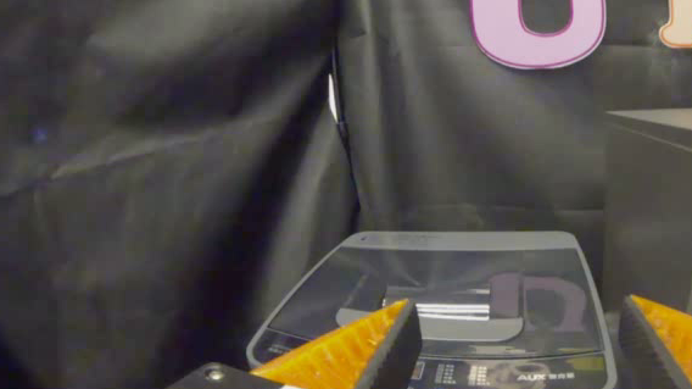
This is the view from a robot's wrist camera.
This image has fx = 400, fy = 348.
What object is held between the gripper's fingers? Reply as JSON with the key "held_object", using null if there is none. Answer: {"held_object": null}
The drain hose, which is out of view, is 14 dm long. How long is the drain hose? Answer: The drain hose is 14 dm long.
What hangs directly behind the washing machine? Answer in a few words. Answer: A black curtain or sheet
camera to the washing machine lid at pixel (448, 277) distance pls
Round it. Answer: 48 centimetres
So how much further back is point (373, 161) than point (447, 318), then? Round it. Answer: 39 centimetres
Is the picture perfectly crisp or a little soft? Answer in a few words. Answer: A little soft
